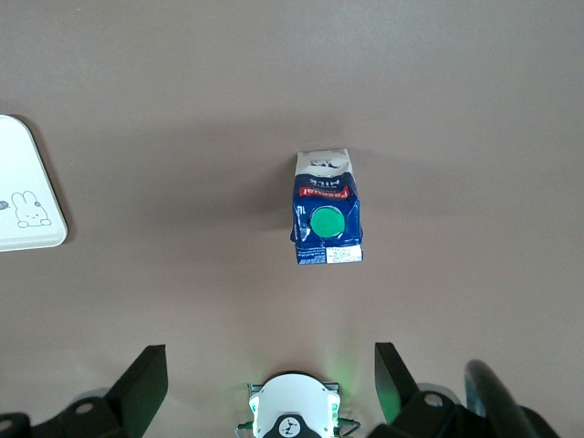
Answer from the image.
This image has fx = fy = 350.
Not the pixel distance, the real one: how far is the upright milk at pixel (327, 220) from the surface at (443, 123) (centimeters)? Roughly is fine. Return JSON.
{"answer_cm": 28}
Taking 100 cm as the threshold, is the surface at (483, 343) beyond it from the camera? Return JSON.
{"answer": false}
Check which of the upright milk at pixel (327, 220) and the surface at (279, 157) is farther from the camera. Return JSON.
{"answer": "surface at (279, 157)"}
Work out how far the surface at (380, 87) is from the surface at (483, 343). Report lengths in centimeters. Roughly is fine. Return JSON.
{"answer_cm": 52}
Work out which of the surface at (106, 386) and the surface at (380, 87) is closer to the camera. Return JSON.
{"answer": "surface at (380, 87)"}
What's the camera depth reading for the surface at (443, 123) (centimeters)? Roughly is fine. Return JSON.
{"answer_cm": 52}
Depth reading at the surface at (490, 46) (centimeters)? Roughly is fine. Return JSON.
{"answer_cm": 47}
Depth of the surface at (516, 68) from the viewer (centimeters)? Roughly is fine. Return JSON.
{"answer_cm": 48}
